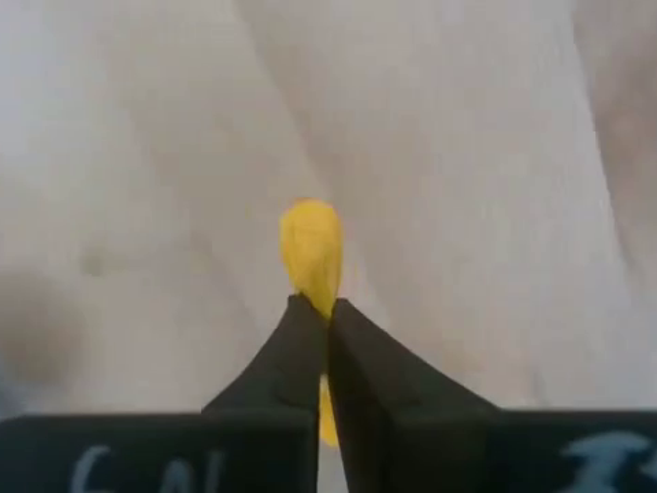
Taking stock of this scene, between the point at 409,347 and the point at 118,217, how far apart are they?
125 millimetres

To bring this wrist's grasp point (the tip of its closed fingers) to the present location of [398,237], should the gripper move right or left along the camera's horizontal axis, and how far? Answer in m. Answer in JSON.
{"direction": "right", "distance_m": 0.025}

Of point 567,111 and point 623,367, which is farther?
point 623,367

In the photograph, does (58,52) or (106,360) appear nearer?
(58,52)

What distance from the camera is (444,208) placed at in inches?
6.54

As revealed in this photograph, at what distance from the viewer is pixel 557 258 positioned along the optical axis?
0.180 metres

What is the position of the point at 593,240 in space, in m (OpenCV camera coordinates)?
(0.100, -0.002, 0.178)

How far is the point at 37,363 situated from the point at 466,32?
0.199m

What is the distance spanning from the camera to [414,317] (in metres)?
0.183

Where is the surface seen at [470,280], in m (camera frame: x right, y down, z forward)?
(0.054, 0.013, 0.179)

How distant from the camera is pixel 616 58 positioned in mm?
152

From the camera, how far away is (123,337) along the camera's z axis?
17.1cm

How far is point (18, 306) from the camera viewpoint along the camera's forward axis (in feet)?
0.527

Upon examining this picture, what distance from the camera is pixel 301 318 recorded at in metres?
0.088

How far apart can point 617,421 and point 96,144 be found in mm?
152

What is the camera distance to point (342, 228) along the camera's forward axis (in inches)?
6.44

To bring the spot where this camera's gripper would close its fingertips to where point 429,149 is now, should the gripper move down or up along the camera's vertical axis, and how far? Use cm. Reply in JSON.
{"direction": "up", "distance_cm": 5.2}

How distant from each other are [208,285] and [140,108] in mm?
67

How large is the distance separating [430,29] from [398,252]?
75 mm

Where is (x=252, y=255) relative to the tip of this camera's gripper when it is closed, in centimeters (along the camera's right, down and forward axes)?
(-2.9, -1.6, 5.4)

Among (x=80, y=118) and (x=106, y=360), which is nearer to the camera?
(x=80, y=118)

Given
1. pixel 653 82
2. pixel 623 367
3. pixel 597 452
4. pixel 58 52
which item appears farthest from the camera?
pixel 623 367

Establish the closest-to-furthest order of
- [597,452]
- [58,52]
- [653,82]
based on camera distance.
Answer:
[597,452] < [58,52] < [653,82]

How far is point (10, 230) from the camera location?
0.149 metres

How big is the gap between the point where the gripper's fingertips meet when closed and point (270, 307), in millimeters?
68

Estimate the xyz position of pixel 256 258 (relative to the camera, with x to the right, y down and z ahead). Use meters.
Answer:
(-0.027, 0.004, 0.165)

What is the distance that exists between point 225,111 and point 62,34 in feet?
0.175
